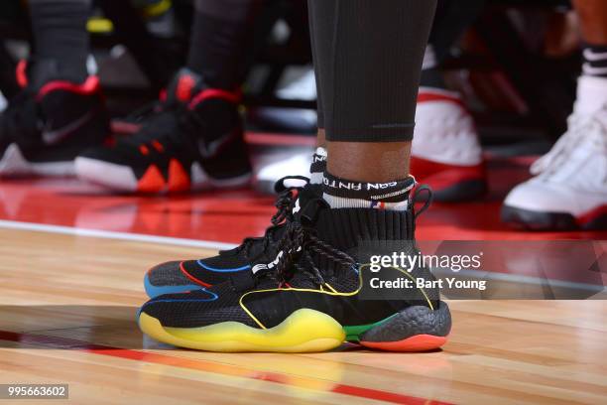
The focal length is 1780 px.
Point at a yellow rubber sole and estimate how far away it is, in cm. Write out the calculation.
Location: (254, 338)
Edges: (145, 333), (343, 335)
Span in pixels = sqrt((343 - 145)^2 + (335 - 333)^2) = 198 px
Physical span ≈ 19.4 cm
Distance = focal length * physical span / span in pixels = 1780 * 19.4 / 198 = 174.4 cm
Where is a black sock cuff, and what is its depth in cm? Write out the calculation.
Location: (368, 189)
Edges: (322, 186), (410, 191)
Span in pixels = sqrt((410 - 322)^2 + (191 - 186)^2) = 88 px
Physical span ≈ 8.7 cm
Distance = focal length * physical span / span in pixels = 1780 * 8.7 / 88 = 176.0 cm
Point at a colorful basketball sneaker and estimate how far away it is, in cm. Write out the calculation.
Location: (313, 292)
Edges: (141, 322), (429, 274)
Span in pixels = sqrt((429 - 141)^2 + (322 - 274)^2) = 292 px
Physical span ≈ 28.9 cm
Distance = focal length * physical span / span in pixels = 1780 * 28.9 / 292 = 176.2 cm
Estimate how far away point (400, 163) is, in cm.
176.6
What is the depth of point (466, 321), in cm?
190.2
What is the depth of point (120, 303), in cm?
194.2
